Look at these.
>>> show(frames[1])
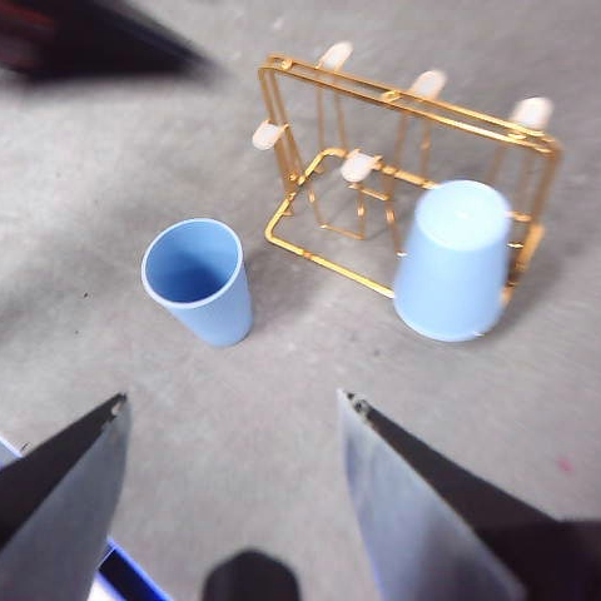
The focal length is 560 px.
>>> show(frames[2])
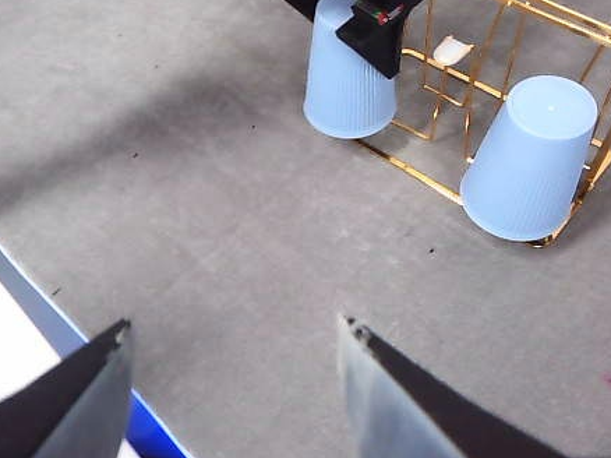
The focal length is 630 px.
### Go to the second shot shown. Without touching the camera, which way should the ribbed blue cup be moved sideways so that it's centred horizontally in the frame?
Left.

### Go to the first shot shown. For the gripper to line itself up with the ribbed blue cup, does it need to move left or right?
Left.

